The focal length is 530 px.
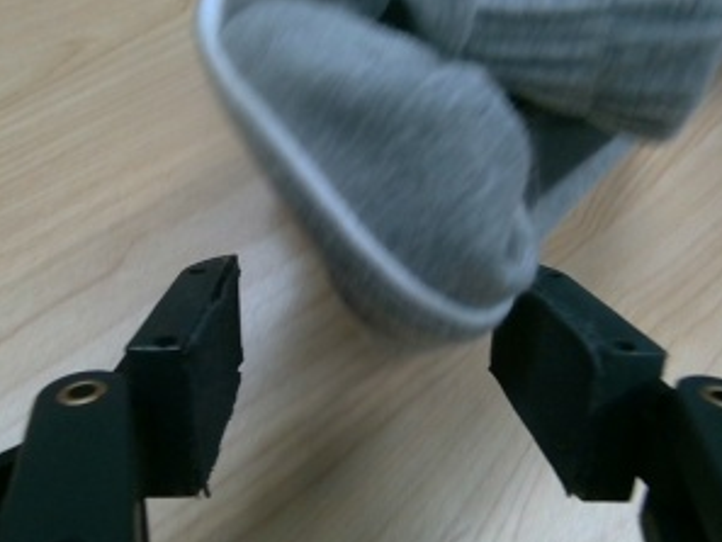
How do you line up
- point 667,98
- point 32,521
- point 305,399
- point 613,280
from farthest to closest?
point 613,280 → point 305,399 → point 667,98 → point 32,521

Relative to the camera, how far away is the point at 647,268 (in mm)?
178

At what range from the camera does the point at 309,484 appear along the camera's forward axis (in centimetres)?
12.8

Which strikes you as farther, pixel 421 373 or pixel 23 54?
pixel 23 54

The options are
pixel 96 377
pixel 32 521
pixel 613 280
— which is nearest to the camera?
pixel 32 521

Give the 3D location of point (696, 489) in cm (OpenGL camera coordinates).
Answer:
(3.6, -2.3, -5.9)

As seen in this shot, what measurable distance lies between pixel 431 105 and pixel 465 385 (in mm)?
93

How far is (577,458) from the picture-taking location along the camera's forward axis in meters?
0.077

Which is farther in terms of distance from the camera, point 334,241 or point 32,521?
point 334,241

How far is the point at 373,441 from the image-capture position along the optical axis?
136 mm

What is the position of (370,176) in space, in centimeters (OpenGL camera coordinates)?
(0.1, 1.4, -7.9)

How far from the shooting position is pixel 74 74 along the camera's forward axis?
18.3 cm

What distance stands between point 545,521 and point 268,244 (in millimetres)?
104

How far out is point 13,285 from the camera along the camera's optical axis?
0.461 feet

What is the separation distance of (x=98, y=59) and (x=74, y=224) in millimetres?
75

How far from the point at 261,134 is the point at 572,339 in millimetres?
56

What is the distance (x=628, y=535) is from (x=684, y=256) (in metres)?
0.094

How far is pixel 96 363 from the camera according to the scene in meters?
0.131

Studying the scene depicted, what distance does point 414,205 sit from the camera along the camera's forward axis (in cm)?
8.7

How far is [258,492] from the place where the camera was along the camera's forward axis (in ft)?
0.412

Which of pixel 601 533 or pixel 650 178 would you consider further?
pixel 650 178

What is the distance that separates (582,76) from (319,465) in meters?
0.102

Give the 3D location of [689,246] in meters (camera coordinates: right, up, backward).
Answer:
(0.109, 0.008, -0.186)
